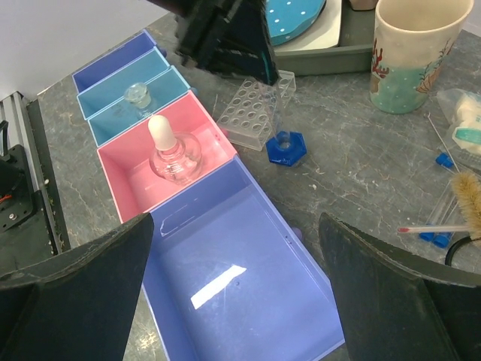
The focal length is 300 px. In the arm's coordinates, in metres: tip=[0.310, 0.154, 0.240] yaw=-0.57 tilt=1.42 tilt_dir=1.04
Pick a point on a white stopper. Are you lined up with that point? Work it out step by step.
White stopper: pixel (159, 127)
Going straight down, the gripper lands at: (282, 299)
Offset right in the image ≈ -0.126 m
Offset up in the image ≈ 0.190 m
Image right, in the arm's axes = (cos(yaw), sin(yaw)) = (cos(-0.57), sin(-0.57)) = (0.842, -0.540)
Image up, in the arm's axes = (-sin(yaw), cos(yaw)) = (0.540, 0.842)
Move = offset right · image right + offset up · image up = -0.126 · (0.842, -0.540) + 0.190 · (0.540, 0.842) = (-0.003, 0.228) m
Goal = tip + move = (0.310, 0.154) + (-0.003, 0.228) = (0.307, 0.382) m
Distance to move = √((-0.003)² + 0.228²) = 0.228 m
Lined up (within 0.02 m)? 0.228 ≥ 0.02, so no
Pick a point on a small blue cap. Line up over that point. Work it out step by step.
Small blue cap: pixel (443, 159)
Going straight down, the gripper lands at: (282, 299)
Offset right in the image ≈ 0.212 m
Offset up in the image ≈ 0.148 m
Image right, in the arm's axes = (cos(yaw), sin(yaw)) = (cos(-0.57), sin(-0.57)) = (0.842, -0.540)
Image up, in the arm's axes = (-sin(yaw), cos(yaw)) = (0.540, 0.842)
Move = offset right · image right + offset up · image up = 0.212 · (0.842, -0.540) + 0.148 · (0.540, 0.842) = (0.258, 0.010) m
Goal = tip + move = (0.310, 0.154) + (0.258, 0.010) = (0.568, 0.164) m
Distance to move = √(0.258² + 0.010²) = 0.258 m
Lined up before moving (within 0.02 m)? 0.258 ≥ 0.02, so no
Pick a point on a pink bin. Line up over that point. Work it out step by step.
Pink bin: pixel (137, 189)
Going straight down, the gripper lands at: (282, 299)
Offset right in the image ≈ -0.216 m
Offset up in the image ≈ 0.174 m
Image right, in the arm's axes = (cos(yaw), sin(yaw)) = (cos(-0.57), sin(-0.57)) = (0.842, -0.540)
Image up, in the arm's axes = (-sin(yaw), cos(yaw)) = (0.540, 0.842)
Move = offset right · image right + offset up · image up = -0.216 · (0.842, -0.540) + 0.174 · (0.540, 0.842) = (-0.088, 0.263) m
Goal = tip + move = (0.310, 0.154) + (-0.088, 0.263) = (0.222, 0.417) m
Distance to move = √((-0.088)² + 0.263²) = 0.277 m
Lined up before moving (within 0.02 m)? 0.277 ≥ 0.02, so no
